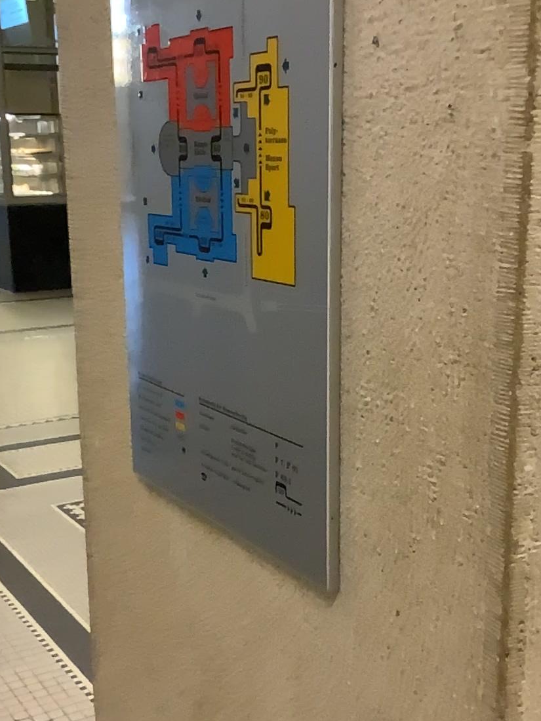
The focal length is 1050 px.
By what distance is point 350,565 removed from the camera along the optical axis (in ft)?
3.02

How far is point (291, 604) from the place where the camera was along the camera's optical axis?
1.02m

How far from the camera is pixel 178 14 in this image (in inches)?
41.1

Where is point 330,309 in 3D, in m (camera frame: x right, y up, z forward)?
(0.05, 0.04, 0.89)

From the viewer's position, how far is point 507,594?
0.76 meters

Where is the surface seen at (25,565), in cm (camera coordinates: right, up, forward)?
(-94, -78, 397)

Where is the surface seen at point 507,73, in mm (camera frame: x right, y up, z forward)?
(155, 187, 694)

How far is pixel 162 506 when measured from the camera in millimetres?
1238

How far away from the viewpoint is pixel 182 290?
1103 mm

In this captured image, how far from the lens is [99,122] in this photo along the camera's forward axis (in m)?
1.30

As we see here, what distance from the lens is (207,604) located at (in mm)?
1173

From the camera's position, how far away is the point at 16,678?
3.12 m

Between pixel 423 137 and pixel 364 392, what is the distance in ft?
0.71

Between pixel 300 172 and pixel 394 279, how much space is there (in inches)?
5.5

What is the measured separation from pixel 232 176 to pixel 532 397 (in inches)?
15.5
